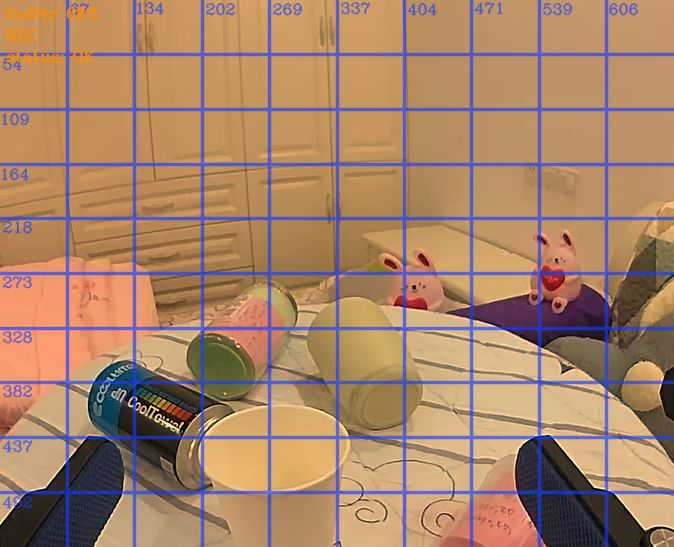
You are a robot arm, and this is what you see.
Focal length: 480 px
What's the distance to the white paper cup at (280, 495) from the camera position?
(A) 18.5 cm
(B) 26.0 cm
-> (A)
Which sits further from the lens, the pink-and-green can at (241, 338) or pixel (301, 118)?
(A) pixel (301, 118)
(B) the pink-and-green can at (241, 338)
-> (A)
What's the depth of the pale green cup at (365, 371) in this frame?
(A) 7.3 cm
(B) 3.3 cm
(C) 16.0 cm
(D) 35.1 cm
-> (D)
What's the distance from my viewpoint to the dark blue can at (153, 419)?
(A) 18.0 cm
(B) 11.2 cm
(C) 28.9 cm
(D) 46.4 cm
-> (C)
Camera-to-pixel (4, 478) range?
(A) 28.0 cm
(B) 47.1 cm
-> (A)
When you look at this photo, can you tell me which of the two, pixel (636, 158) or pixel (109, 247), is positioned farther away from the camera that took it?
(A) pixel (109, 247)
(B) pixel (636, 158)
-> (A)
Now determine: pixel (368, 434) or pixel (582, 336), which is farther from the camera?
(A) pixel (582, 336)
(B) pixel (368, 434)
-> (A)
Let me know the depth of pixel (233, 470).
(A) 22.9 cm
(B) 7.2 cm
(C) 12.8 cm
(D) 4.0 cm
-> (A)
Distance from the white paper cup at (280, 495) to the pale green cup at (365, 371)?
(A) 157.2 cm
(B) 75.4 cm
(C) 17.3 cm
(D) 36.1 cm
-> (C)
